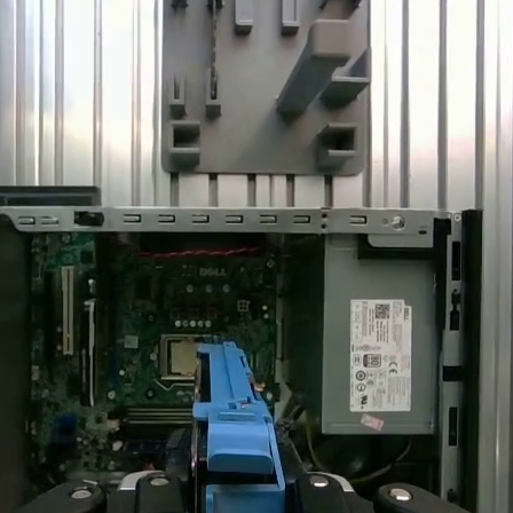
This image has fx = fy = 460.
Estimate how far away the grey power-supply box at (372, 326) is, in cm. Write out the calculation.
True span ≈ 13.8 cm
Endpoints: (372, 234), (372, 433)
Span in the image = 433 − 234 = 199 px
Depth = focal length × true span / span in the image = 460 × 13.8 / 199 = 31.9 cm
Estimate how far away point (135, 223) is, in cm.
29.3
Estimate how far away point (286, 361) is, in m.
0.45
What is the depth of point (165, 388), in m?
0.45
